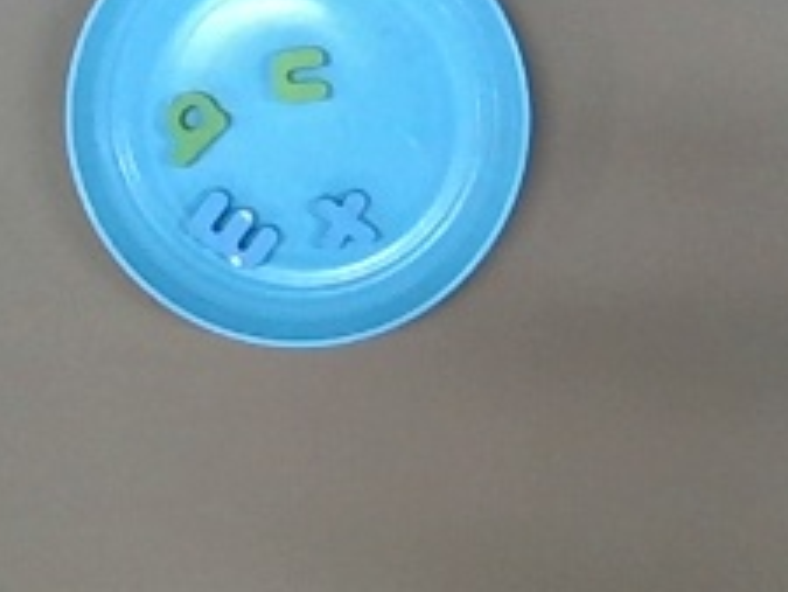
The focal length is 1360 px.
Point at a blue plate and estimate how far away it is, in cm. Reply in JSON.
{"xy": [299, 89], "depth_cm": 60.1}
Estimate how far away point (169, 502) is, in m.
0.64
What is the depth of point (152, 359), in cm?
62.4
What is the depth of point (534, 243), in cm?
62.3
